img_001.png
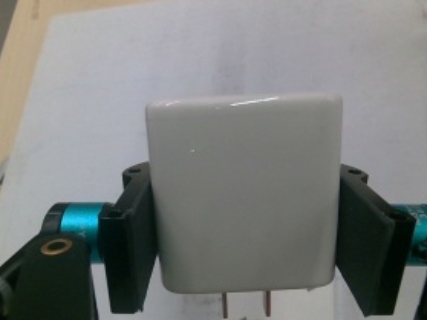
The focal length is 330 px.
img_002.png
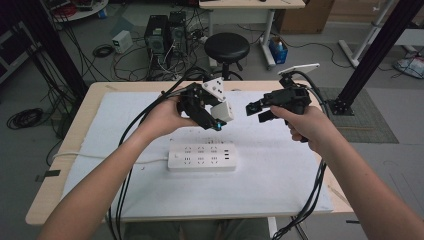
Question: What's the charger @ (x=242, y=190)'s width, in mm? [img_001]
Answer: 48

